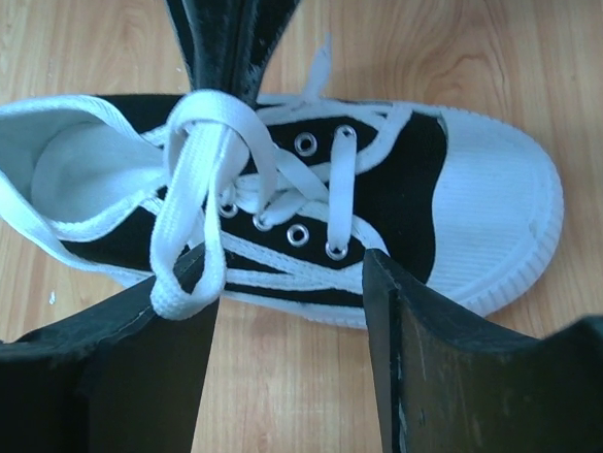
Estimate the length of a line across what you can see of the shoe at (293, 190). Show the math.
True size ≈ 20.6 cm
Edges: (4, 220), (552, 164)
Apparent size = sqrt((552 - 4)^2 + (220 - 164)^2) = 551 px
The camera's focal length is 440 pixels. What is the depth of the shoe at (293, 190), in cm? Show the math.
Depth = focal length * true size / apparent size = 440 * 20.6 / 551 = 16.5 cm
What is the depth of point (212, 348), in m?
0.218
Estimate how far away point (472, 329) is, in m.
0.077
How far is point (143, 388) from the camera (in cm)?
8.0
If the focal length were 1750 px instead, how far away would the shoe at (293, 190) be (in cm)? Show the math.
Depth = focal length * true size / apparent size = 1750 * 20.6 / 551 = 65.4 cm
